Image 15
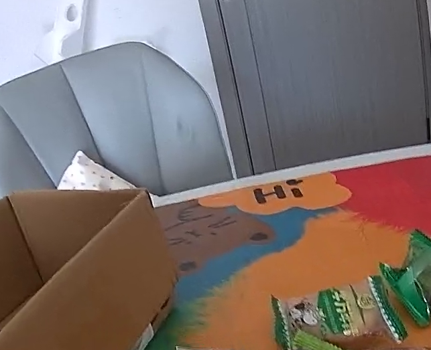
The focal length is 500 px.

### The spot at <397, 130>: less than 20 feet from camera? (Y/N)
Y

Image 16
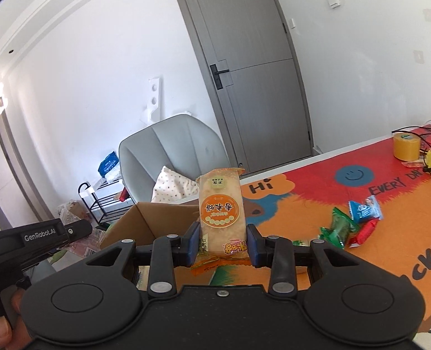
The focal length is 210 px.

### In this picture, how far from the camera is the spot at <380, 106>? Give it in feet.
2.5 feet

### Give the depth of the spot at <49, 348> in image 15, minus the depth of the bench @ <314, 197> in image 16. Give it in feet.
-0.4 feet

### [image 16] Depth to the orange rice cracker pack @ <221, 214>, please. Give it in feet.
0.4 feet

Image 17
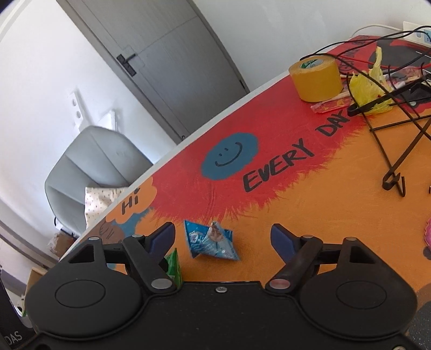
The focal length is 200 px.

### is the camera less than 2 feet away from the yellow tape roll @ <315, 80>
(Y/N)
Y

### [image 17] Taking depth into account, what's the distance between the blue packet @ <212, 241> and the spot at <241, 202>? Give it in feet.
0.2 feet

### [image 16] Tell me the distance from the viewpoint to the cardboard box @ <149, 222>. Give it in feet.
1.2 feet

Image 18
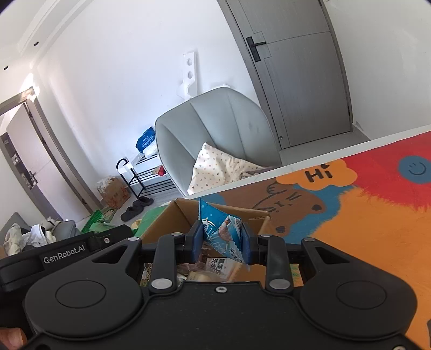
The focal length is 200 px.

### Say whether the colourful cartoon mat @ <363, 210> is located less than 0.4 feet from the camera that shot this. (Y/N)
N

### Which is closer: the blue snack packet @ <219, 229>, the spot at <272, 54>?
the blue snack packet @ <219, 229>

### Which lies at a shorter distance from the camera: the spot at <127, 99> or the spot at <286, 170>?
the spot at <286, 170>

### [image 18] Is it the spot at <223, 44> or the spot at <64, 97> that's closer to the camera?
the spot at <223, 44>

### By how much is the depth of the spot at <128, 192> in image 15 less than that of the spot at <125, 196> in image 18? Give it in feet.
6.4 feet

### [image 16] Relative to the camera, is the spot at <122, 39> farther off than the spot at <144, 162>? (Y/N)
Y

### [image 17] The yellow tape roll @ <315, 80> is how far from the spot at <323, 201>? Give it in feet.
0.6 feet

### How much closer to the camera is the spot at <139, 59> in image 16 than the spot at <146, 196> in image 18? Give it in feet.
2.1 feet

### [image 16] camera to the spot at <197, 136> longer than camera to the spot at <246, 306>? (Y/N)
Y

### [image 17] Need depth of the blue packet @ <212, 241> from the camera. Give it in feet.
0.6 feet

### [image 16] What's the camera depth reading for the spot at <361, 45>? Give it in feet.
2.3 feet

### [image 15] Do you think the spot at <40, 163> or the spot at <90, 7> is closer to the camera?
the spot at <40, 163>

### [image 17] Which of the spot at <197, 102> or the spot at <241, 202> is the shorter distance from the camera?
the spot at <241, 202>

